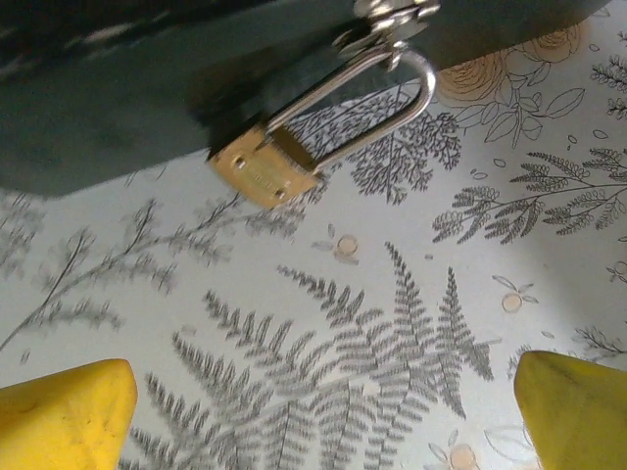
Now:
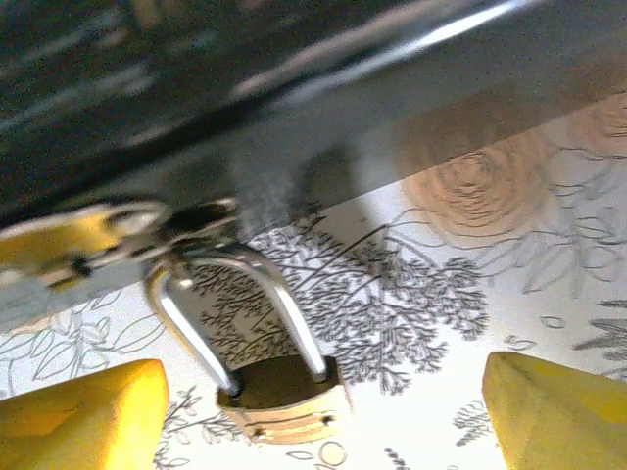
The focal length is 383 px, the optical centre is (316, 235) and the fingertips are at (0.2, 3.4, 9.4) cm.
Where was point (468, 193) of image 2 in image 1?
[457, 69]
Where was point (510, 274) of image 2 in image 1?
[477, 128]
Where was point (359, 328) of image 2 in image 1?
[375, 154]
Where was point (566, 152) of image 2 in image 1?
[518, 52]
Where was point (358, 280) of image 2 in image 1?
[377, 119]
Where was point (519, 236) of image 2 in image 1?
[485, 103]
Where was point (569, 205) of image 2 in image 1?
[517, 87]
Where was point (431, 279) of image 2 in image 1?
[427, 125]
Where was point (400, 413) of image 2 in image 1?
[398, 218]
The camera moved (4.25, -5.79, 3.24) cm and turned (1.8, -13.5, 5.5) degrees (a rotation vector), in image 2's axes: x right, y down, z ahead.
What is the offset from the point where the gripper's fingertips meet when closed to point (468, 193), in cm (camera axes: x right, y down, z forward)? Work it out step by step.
In image 1: (457, 69)
Lens distortion: small
With the camera's turn undone = (457, 69) rotated by (-1.8, 13.5, -5.5) degrees = (549, 46)
Shift in y = 46 - 193 = -147 px
Pixels from centre = 46 - 235 = -189 px
Depth = (focal length * move down - pixels from centre * move ahead) / shift = (383 * (-5.79) - (-189) * 3.24) / (-147) = (-2217.57 - (-612.36)) / (-147) = -1605.21 / (-147) = 10.9 cm
Right of the camera = (x - centre x) * depth / focal length = (468 - 316) * 10.9 / 383 = 4.3 cm
Down from the camera = (y - centre y) * depth / focal length = (193 - 235) * 10.9 / 383 = -1.2 cm
Offset = (right, down, depth) - fingertips = (4.3, -1.2, 10.9) - (0.2, 3.4, 9.4) = (4.1, -4.6, 1.5) cm
Between the fingers? no
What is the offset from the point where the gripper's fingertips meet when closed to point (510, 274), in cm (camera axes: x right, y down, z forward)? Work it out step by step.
In image 1: (477, 128)
Lens distortion: small
With the camera's turn undone = (477, 128) rotated by (-1.8, 13.5, -5.5) degrees = (582, 106)
Shift in y = 106 - 274 = -168 px
Pixels from centre = 106 - 235 = -129 px
Depth = (focal length * move down - pixels from centre * move ahead) / shift = (383 * (-5.79) - (-129) * 3.24) / (-168) = (-2217.57 - (-417.96)) / (-168) = -1799.61 / (-168) = 10.7 cm
Right of the camera = (x - centre x) * depth / focal length = (510 - 316) * 10.7 / 383 = 5.4 cm
Down from the camera = (y - centre y) * depth / focal length = (274 - 235) * 10.7 / 383 = 1.1 cm
Offset = (right, down, depth) - fingertips = (5.4, 1.1, 10.7) - (0.2, 3.4, 9.4) = (5.2, -2.3, 1.3) cm
Between the fingers? no
